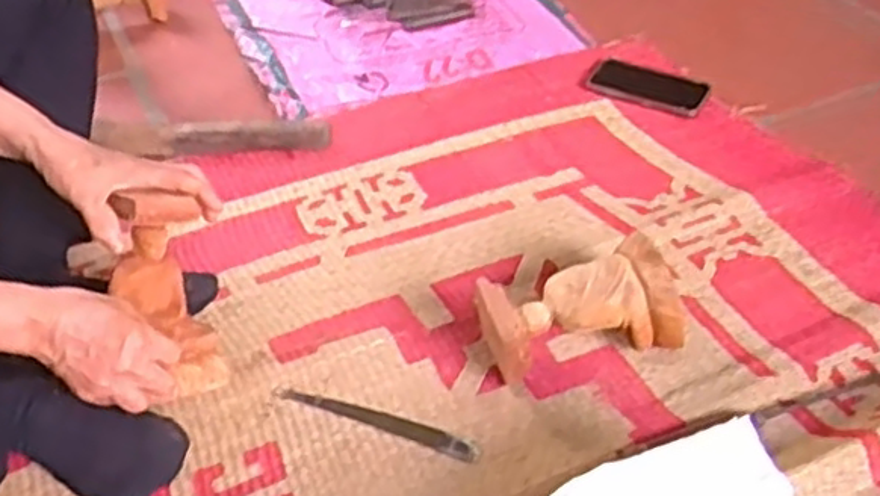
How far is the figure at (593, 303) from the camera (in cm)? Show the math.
Edges: (482, 338), (674, 280)
Real size parallel to the image plane ≈ 18.7 cm
Apparent size = √((674 − 482)² + (338 − 280)²) = 201 px
Focal length ≈ 910 px
Distance from the camera = focal length × real size ÷ apparent size = 910 × 18.7 ÷ 201 = 84.7 cm
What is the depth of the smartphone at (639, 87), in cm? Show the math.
Edges: (589, 71), (704, 102)
Real size parallel to the image plane ≈ 15.8 cm
Apparent size = √((704 − 589)² + (102 − 71)²) = 119 px
Distance from the camera = focal length × real size ÷ apparent size = 910 × 15.8 ÷ 119 = 120.8 cm
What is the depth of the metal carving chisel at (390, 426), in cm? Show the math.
Edges: (281, 388), (477, 457)
Real size parallel to the image plane ≈ 18.7 cm
Apparent size = √((477 − 281)² + (457 − 388)²) = 208 px
Distance from the camera = focal length × real size ÷ apparent size = 910 × 18.7 ÷ 208 = 81.8 cm
